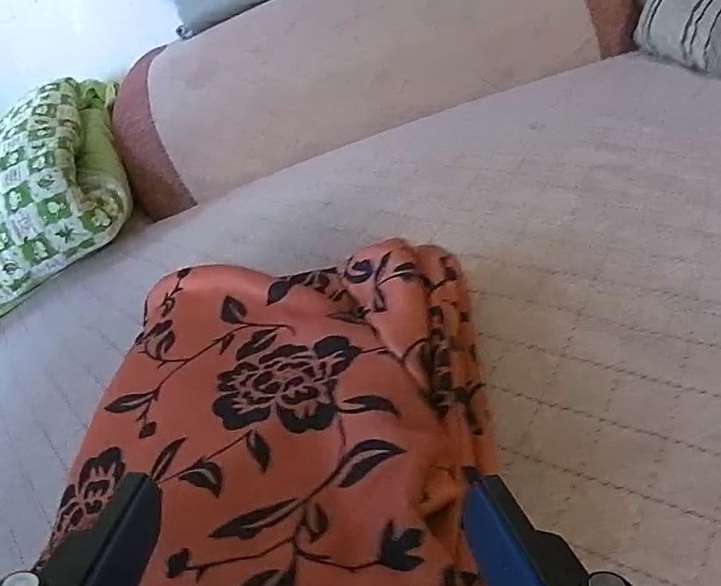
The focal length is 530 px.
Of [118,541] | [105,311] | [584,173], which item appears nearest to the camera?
[118,541]

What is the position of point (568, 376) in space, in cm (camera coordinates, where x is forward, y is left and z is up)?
(25.2, -10.7, -4.1)

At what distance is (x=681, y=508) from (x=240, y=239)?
447 millimetres

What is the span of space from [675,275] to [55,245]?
0.646 m

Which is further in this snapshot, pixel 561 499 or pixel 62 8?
pixel 62 8

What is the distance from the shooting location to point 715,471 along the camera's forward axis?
0.588 feet

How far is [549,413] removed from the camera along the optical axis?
239 millimetres

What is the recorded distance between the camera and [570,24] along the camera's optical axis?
592 mm

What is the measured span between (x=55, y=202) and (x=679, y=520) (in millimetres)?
675

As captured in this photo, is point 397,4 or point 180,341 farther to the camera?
point 397,4

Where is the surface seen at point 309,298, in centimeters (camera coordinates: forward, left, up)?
(28.9, 2.8, -0.3)

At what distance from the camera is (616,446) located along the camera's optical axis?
21.0 cm

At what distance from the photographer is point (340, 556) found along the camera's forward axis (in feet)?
0.483

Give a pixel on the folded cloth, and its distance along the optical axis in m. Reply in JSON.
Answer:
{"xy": [288, 453], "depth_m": 0.192}

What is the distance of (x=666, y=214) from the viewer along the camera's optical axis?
1.049 ft

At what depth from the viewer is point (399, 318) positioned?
0.247 m

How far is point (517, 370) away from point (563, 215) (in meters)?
0.150

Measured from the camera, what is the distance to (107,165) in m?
0.649
